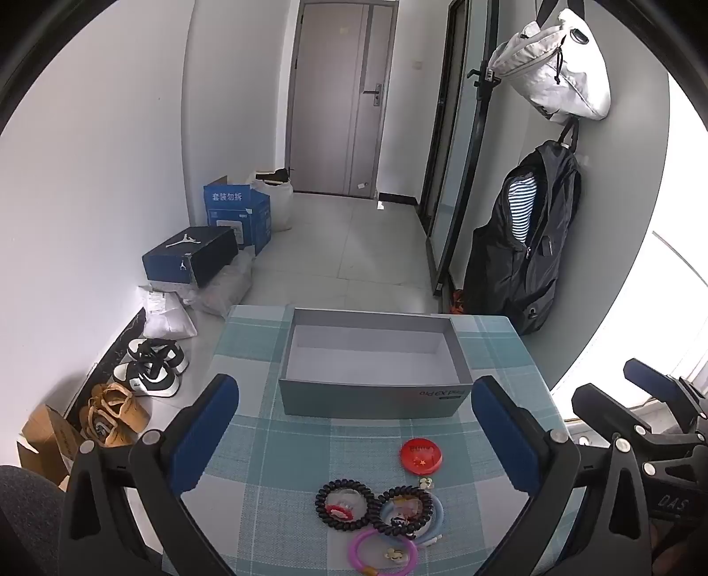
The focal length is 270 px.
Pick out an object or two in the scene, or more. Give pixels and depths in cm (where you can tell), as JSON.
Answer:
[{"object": "white bag", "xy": [557, 71]}, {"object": "teal plaid tablecloth", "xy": [283, 448], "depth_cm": 22.5}, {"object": "closed door", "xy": [336, 97], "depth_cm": 184.0}, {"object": "black backpack", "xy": [526, 247], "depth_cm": 44.3}, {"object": "small pale flower clip", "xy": [427, 483], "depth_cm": 20.6}, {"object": "round red badge", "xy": [421, 454], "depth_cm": 22.8}]

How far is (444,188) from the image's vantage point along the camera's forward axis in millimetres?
1290

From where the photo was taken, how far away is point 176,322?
818mm

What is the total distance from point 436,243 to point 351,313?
4.012 ft

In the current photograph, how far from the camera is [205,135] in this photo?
103.5cm

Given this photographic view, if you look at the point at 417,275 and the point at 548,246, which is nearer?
the point at 548,246

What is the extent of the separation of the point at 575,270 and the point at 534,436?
542 millimetres

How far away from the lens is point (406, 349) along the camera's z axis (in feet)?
1.088

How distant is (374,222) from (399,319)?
168.0cm

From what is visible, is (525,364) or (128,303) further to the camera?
(128,303)

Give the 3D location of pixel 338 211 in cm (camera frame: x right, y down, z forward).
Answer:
(-11.8, -69.2, 199.4)

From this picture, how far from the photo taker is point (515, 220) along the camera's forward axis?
425 mm

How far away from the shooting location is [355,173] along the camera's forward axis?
7.401ft

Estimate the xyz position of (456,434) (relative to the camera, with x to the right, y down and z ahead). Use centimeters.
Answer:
(10.9, 14.0, 25.1)

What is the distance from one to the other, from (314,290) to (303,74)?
200.1cm

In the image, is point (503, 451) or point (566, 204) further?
point (566, 204)

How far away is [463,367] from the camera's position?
25.7 centimetres

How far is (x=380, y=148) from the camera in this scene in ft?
6.837
